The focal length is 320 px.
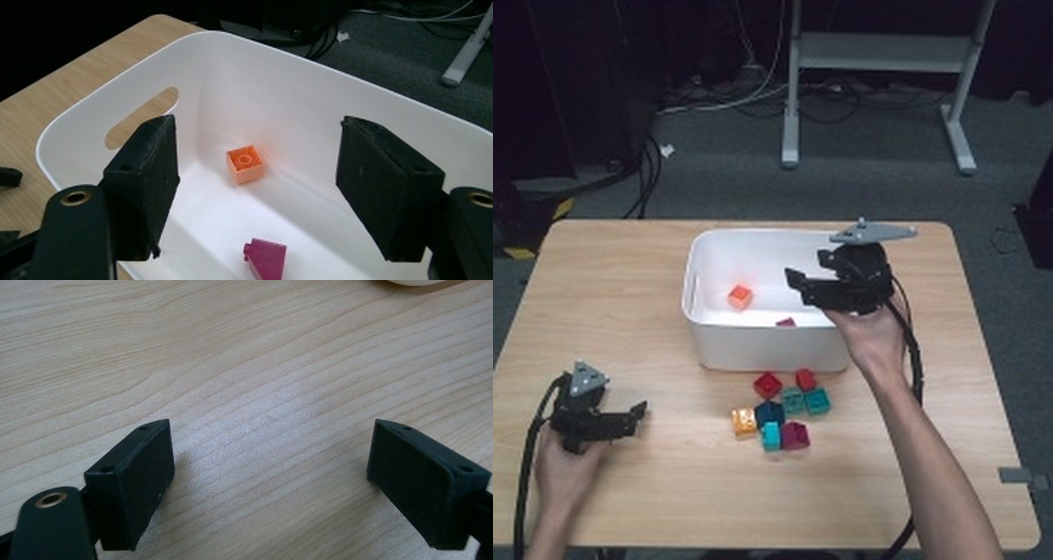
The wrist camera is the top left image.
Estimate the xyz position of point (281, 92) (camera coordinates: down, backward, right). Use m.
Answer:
(-0.042, -0.274, 0.030)

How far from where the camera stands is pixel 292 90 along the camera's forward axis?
26.6 centimetres

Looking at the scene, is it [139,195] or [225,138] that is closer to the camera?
[139,195]

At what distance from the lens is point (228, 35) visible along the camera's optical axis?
27.1 centimetres

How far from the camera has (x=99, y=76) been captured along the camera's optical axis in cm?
49.1

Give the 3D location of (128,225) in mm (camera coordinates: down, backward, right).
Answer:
(20, -72, -27)

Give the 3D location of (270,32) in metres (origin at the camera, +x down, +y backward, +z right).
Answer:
(-0.593, -1.728, 0.130)

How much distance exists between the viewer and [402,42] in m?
1.63

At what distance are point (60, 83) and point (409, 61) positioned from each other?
153.1 centimetres

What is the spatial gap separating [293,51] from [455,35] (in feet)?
2.75

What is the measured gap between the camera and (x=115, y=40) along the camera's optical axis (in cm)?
56.0

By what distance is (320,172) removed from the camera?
30.7 centimetres

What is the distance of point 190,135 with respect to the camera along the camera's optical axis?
1.120 feet

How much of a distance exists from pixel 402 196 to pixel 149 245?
0.06 meters

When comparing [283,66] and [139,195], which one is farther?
[283,66]

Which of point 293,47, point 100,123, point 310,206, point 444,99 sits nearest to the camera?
point 100,123

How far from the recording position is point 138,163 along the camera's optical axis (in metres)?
0.07

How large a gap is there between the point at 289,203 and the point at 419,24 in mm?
1816

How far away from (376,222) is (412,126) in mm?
156

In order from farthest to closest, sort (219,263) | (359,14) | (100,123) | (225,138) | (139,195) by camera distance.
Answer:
1. (359,14)
2. (225,138)
3. (219,263)
4. (100,123)
5. (139,195)

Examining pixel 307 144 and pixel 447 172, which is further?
pixel 307 144

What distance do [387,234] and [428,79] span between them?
1.60 metres

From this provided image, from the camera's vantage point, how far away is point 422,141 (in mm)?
215
